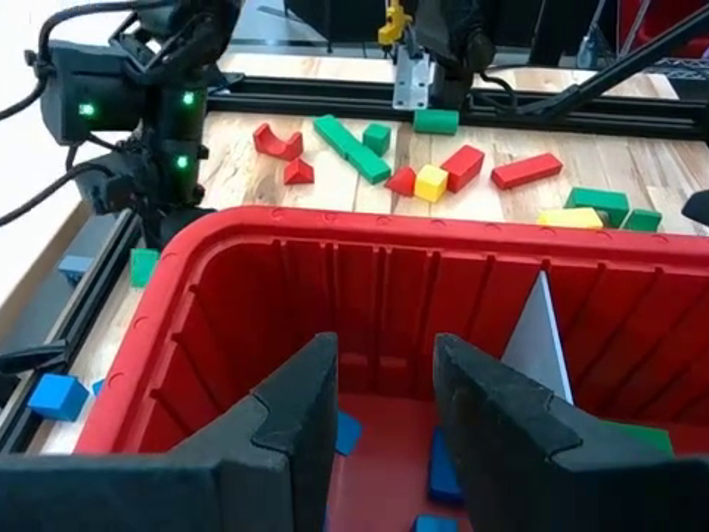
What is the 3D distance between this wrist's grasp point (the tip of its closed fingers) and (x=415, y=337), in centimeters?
24.7

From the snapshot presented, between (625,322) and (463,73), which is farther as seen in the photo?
(463,73)

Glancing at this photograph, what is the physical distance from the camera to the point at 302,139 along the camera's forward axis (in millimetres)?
650

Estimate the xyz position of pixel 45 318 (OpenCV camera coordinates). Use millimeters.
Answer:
(-312, 53, 470)

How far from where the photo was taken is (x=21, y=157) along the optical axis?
1.923 ft

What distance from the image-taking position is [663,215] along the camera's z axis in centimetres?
58.3

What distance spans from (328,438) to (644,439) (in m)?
0.400

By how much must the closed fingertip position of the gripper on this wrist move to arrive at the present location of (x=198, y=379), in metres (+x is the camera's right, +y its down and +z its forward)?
(-0.099, 0.046, 0.167)

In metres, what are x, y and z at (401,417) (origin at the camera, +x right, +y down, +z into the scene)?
(0.040, 0.131, 0.412)

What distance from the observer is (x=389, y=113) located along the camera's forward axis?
27.77 inches

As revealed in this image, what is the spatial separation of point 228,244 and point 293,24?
307.3 centimetres

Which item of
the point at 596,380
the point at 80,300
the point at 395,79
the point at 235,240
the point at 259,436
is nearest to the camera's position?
the point at 259,436

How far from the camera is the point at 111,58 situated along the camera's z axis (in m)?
0.370

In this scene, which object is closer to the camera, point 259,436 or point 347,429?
point 259,436

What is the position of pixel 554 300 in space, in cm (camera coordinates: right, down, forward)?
(12.6, 2.2, 30.4)

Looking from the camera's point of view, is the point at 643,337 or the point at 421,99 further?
the point at 421,99

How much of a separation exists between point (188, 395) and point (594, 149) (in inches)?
24.69

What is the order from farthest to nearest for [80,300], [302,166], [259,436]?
[302,166]
[80,300]
[259,436]

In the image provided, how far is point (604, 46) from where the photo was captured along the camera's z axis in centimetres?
223.6

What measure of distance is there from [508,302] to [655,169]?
0.470m

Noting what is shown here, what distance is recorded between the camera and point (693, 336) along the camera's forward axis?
31.5 centimetres

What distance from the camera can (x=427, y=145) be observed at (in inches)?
26.42

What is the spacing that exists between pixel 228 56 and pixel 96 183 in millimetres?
513

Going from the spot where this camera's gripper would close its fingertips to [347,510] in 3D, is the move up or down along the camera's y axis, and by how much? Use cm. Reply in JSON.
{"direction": "down", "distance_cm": 16.7}

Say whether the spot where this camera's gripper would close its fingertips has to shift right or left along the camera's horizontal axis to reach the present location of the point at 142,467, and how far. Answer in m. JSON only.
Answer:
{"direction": "left", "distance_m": 0.023}

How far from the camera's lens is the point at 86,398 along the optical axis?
421 millimetres

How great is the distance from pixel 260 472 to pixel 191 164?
443 mm
